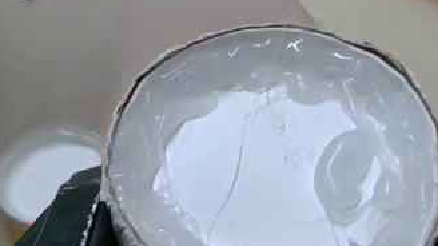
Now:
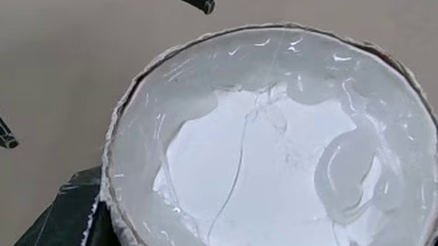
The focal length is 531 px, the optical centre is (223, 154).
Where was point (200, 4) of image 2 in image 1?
out of view
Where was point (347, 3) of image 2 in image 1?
[196, 29]
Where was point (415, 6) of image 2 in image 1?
hidden
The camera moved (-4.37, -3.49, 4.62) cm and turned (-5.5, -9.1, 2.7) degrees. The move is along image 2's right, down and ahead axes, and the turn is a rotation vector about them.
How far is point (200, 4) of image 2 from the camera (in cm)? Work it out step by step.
Same point in image 1: out of view, so can't triangulate
Estimated depth ~ 17.0 cm
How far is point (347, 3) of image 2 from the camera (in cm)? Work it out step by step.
Same point in image 1: (196, 29)
Lens distortion: small
With the camera's turn undone = (196, 29) rotated by (5.5, 9.1, -2.7) degrees = (274, -27)
Shift in x = 274 - 347 = -73 px
Pixels from centre = 274 - 223 = 51 px
Depth = (focal length * move right - pixels from centre * move ahead) / shift = (531 * (-4.37) - 51 * 4.62) / (-73) = (-2320.47 - 235.62) / (-73) = -2556.09 / (-73) = 35.0 cm
